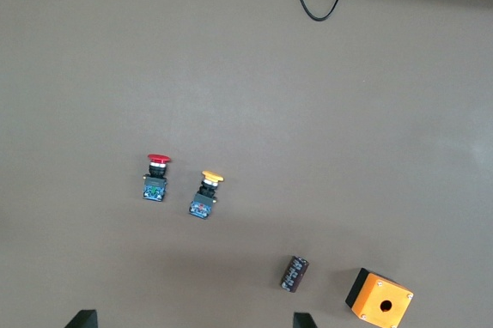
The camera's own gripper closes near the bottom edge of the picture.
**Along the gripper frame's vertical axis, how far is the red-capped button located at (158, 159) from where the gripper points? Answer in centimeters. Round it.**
8 centimeters up

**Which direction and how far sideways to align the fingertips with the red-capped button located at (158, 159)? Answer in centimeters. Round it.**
9 centimeters left

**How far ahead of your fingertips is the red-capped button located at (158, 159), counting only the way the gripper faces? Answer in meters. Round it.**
roughly 0.42 meters

